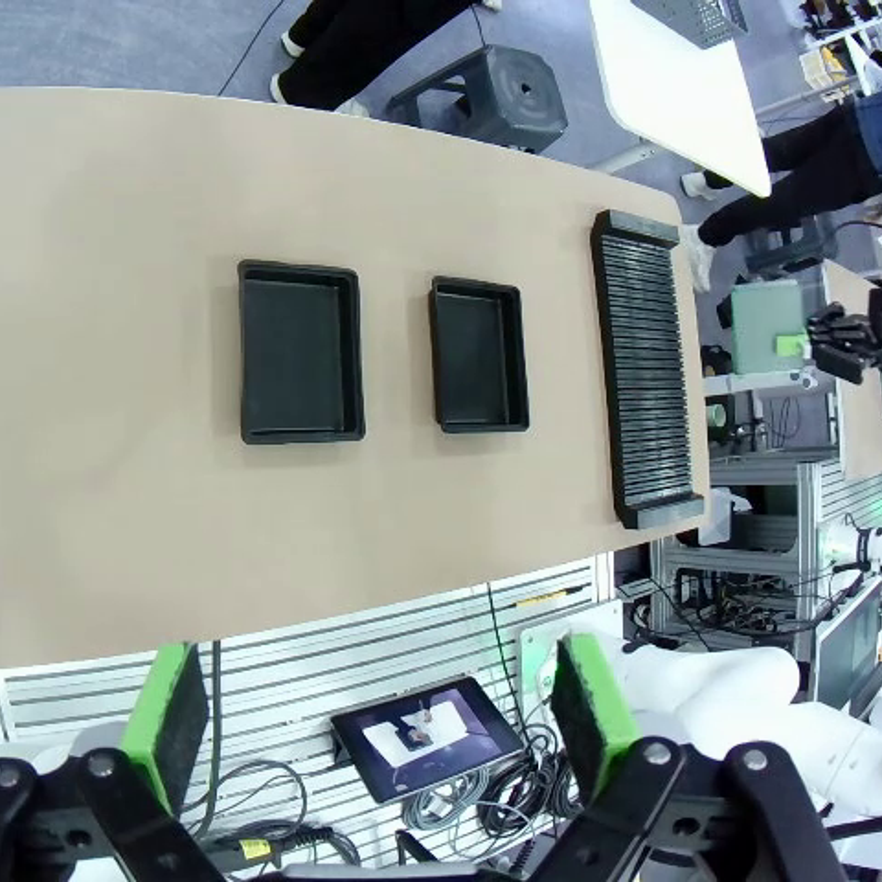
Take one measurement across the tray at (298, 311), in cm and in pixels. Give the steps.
Physical span ≈ 12.8 cm
Edges: (244, 353), (360, 351)
Apparent span = √((360 − 244)² + (353 − 351)²) = 116 px
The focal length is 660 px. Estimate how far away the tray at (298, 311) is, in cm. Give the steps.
Depth = focal length × physical span ÷ apparent span = 660 × 12.8 ÷ 116 = 72.8 cm
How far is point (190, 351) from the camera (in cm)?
65.6
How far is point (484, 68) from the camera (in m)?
1.510
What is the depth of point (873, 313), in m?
0.551
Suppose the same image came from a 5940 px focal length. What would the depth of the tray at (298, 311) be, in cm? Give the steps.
Depth = focal length × physical span ÷ apparent span = 5940 × 12.8 ÷ 116 = 655.4 cm
